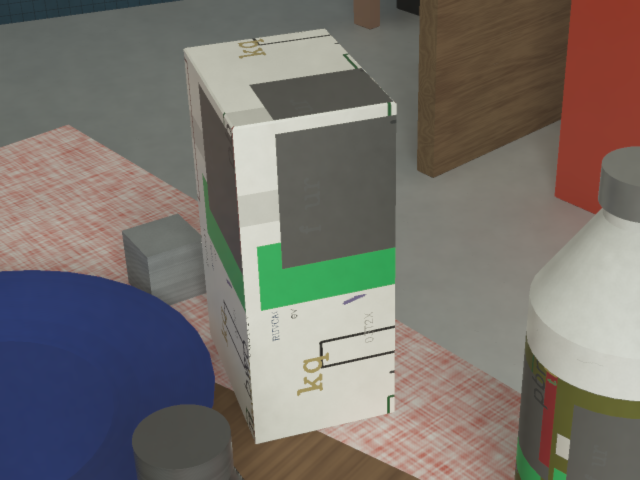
What's nearer the camera in this picture, the cube located at column 165, row 259 or the box located at column 296, row 228? box
how far is the box located at column 296, row 228 from the cube located at column 165, row 259 in real life
Give it in m. Digits only. 0.154
Depth-wise, how much farther is the spot at pixel column 163, row 202 than the spot at pixel column 390, row 331? Give it in m. Digits only. 0.210
the depth at the spot at pixel column 209, row 246? Give it in m. Digits only. 0.540
From the viewpoint of this shot, is the spot at pixel column 40, row 75 under 5 metres away? (Y/N) Y
